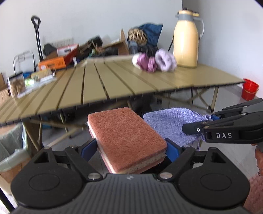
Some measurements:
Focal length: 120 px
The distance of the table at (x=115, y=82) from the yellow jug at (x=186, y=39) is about 0.445 m.
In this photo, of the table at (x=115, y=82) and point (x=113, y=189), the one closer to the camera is point (x=113, y=189).
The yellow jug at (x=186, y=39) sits 0.496 m from the camera.
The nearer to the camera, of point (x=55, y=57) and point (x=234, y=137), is point (x=234, y=137).
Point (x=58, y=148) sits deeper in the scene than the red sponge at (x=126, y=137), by 0.630 m.
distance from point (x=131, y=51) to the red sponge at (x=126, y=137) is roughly 0.904 m
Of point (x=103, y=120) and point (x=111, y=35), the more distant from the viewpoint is point (x=111, y=35).
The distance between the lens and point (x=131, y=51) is 0.891 m.
